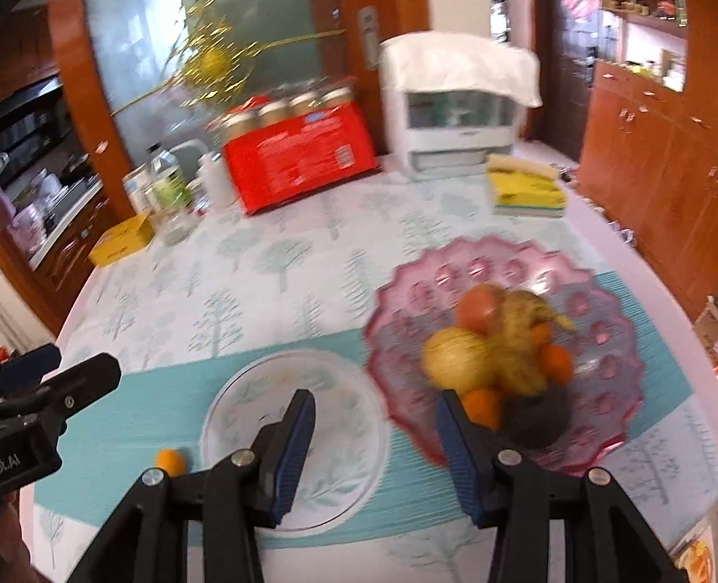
Looking at this photo, is the spot at (239, 124) or the spot at (243, 422) farther from where the picture was taken?
a: the spot at (239, 124)
b: the spot at (243, 422)
Answer: a: the spot at (239, 124)
What's the depth to the spot at (275, 190)?
a: 56.9 cm
b: 33.9 cm
c: 95.8 cm
Answer: a: 56.9 cm
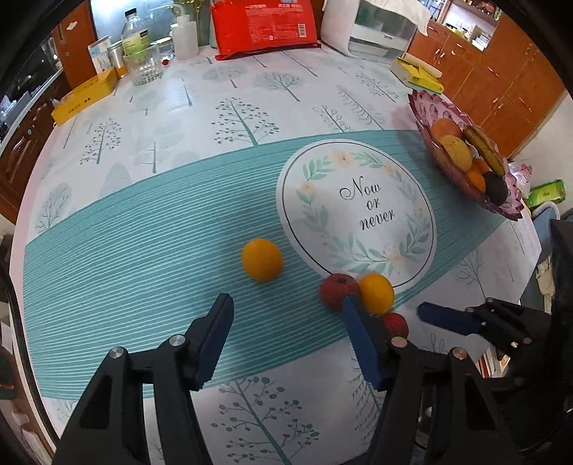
Looking at this photo, is the spot at (177, 196) or the spot at (359, 386) farther from where the picture was taken?
a: the spot at (177, 196)
b: the spot at (359, 386)
Answer: a: the spot at (177, 196)
What's the depth to the spot at (302, 243)?
a: 33.5 cm
b: 20.8 cm
Answer: b: 20.8 cm
